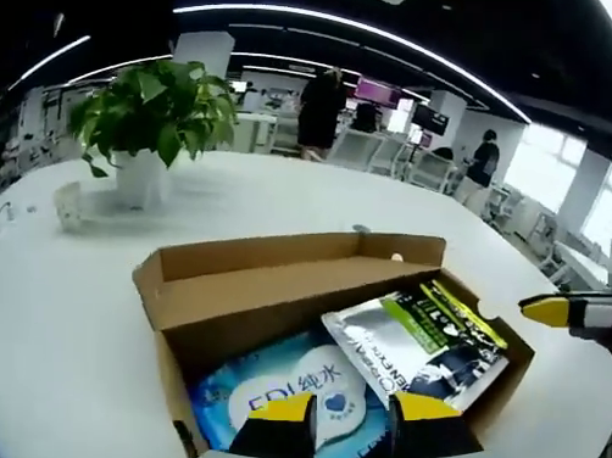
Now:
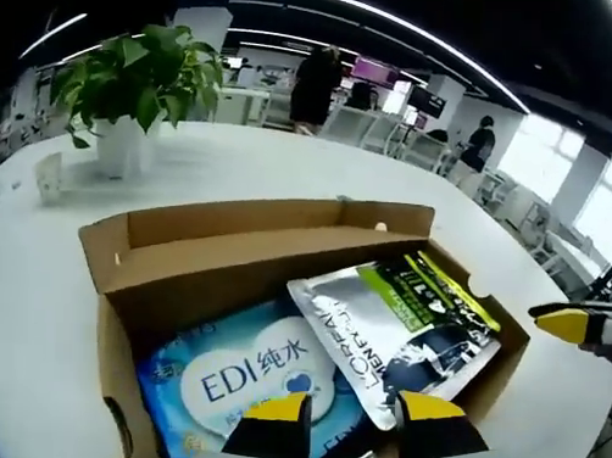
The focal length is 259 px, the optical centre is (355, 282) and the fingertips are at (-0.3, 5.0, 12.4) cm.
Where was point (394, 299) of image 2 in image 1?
[413, 325]
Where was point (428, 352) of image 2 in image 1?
[444, 371]
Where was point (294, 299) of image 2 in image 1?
[329, 330]
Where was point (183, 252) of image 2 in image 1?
[217, 287]
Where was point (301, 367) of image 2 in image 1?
[337, 388]
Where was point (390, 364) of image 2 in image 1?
[413, 382]
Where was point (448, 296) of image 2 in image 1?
[460, 320]
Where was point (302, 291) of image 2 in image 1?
[335, 323]
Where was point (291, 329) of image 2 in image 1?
[326, 356]
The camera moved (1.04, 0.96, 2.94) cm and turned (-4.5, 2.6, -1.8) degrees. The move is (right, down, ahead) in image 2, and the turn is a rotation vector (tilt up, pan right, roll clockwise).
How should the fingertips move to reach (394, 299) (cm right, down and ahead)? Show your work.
Match in image 1: (413, 325)
Lens distortion: small
With the camera's turn undone = (413, 325) rotated by (4.5, -2.6, 1.8) degrees = (399, 306)
Shift in y = 306 − 299 = 7 px, too small to triangulate
Estimated depth ≈ 20.2 cm
Right of the camera = (x − centre x) × depth ÷ focal length = (394 − 355) × 20.2 ÷ 259 = 3.0 cm
Down from the camera = (y − centre y) × depth ÷ focal length = (299 − 282) × 20.2 ÷ 259 = 1.3 cm
From the fingertips = (right, down, depth) − fingertips = (3.0, 1.3, 20.2) − (-0.3, 5.0, 12.4) = (3.3, -3.7, 7.8) cm
Between the fingers? no
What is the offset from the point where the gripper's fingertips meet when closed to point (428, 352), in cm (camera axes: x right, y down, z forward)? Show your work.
Match in image 1: (444, 371)
Lens distortion: small
With the camera's turn undone = (444, 371) rotated by (4.5, -2.6, 1.8) degrees = (427, 350)
Shift in y = 350 − 352 = -2 px, too small to triangulate
Estimated depth ≈ 17.3 cm
Right of the camera ≈ 5.2 cm
Down from the camera ≈ 5.0 cm
From the fingertips = (right, down, depth) − fingertips = (5.2, 5.0, 17.3) − (-0.3, 5.0, 12.4) = (5.5, 0.0, 4.9) cm
Between the fingers? no
